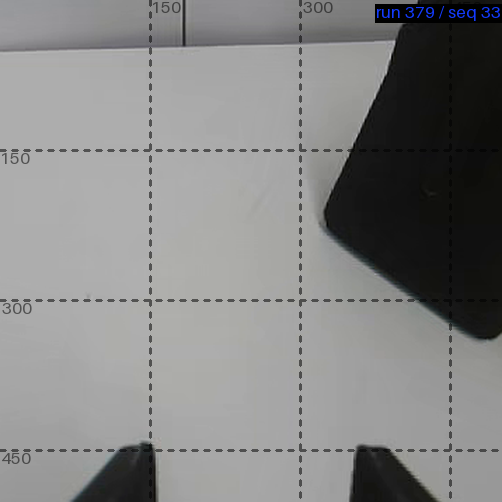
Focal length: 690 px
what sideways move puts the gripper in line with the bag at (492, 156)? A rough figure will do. Right: 14 cm.
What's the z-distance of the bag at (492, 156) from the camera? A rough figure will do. 40 cm.
